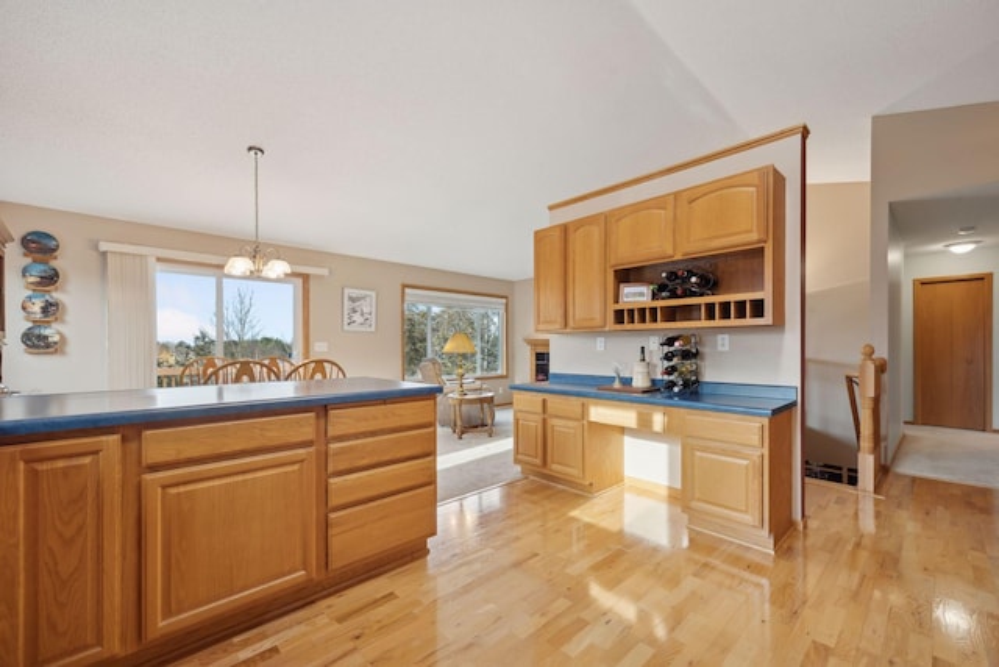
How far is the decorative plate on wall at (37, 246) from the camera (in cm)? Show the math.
Opposite edges: (19, 244), (60, 244)
Actual size ≈ 35.6 cm
Size in pixels = 60 - 19 = 41 px
Focal length ≈ 430 px
Depth = focal length × actual size / size in pixels = 430 × 35.6 / 41 = 373.4 cm
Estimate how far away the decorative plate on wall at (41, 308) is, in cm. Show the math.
Opposite edges: (21, 306), (60, 306)
Actual size ≈ 34.5 cm
Size in pixels = 60 - 21 = 39 px
Depth = focal length × actual size / size in pixels = 430 × 34.5 / 39 = 380.4 cm
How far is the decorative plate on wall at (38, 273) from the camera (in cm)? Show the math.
Opposite edges: (22, 275), (59, 275)
Actual size ≈ 33.4 cm
Size in pixels = 59 - 22 = 37 px
Depth = focal length × actual size / size in pixels = 430 × 33.4 / 37 = 388.2 cm
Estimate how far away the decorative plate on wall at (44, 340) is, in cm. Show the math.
Opposite edges: (20, 339), (62, 339)
Actual size ≈ 36.6 cm
Size in pixels = 62 - 20 = 42 px
Depth = focal length × actual size / size in pixels = 430 × 36.6 / 42 = 374.7 cm
